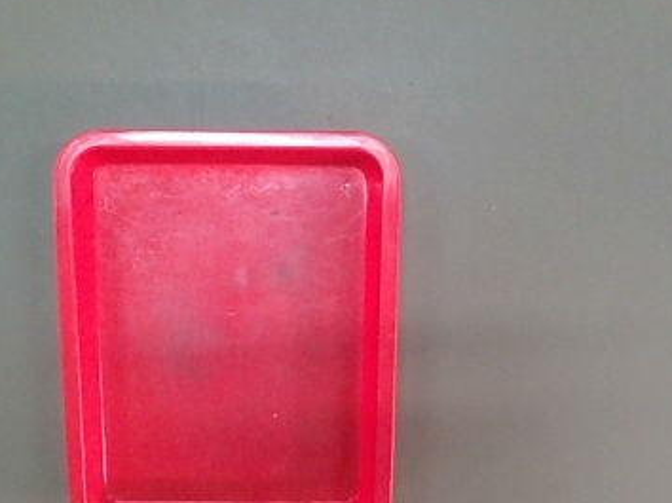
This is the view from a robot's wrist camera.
What's the depth of point (33, 357) in this frame? Measure in inches. No need to be exact. -> 23
i need the depth for the red tray at (234, 331)
Measure in inches. No need to be exact. -> 24
what is distance of point (348, 462) to the camera
Measure in inches. No need to be exact. -> 24
Using depth, how far is the red tray at (234, 331) from point (145, 382)? Measure in inches. No need to be exact. -> 3
